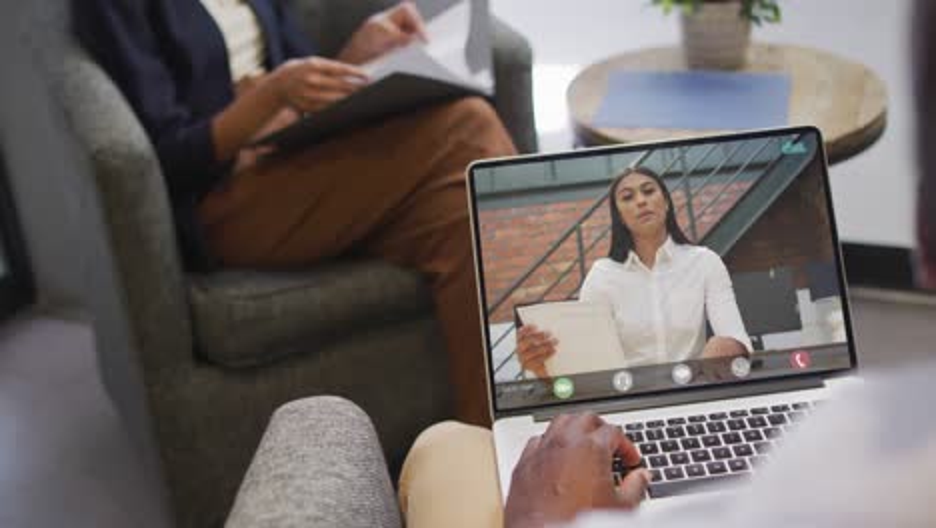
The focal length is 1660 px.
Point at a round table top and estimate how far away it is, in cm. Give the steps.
Position in the image: (811, 97)
Edge pixels: (567, 93), (887, 97)
Span in the image = sqrt((887 - 567)**2 + (97 - 93)**2) = 320 px
Real span ~ 47.2 cm
Distance = focal length * real span / span in the image = 1660 * 47.2 / 320 = 244.8 cm
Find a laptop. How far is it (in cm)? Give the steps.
Position in the image: (685, 289)
Edge pixels: (481, 289), (849, 313)
Span in the image = sqrt((849 - 481)**2 + (313 - 289)**2) = 369 px
Real span ~ 38.2 cm
Distance = focal length * real span / span in the image = 1660 * 38.2 / 369 = 171.8 cm
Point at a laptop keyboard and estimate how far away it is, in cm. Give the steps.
Position in the image: (709, 447)
Edge pixels: (613, 473), (817, 403)
Span in the image = sqrt((817 - 613)**2 + (473 - 403)**2) = 216 px
Real span ~ 21.5 cm
Distance = focal length * real span / span in the image = 1660 * 21.5 / 216 = 165.2 cm
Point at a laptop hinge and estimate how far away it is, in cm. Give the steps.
Position in the image: (681, 399)
Edge pixels: (533, 415), (823, 381)
Span in the image = sqrt((823 - 533)**2 + (415 - 381)**2) = 292 px
Real span ~ 30.1 cm
Distance = focal length * real span / span in the image = 1660 * 30.1 / 292 = 171.1 cm
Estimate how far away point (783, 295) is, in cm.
171.9
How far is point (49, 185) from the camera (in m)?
2.936
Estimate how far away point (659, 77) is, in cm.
257.4
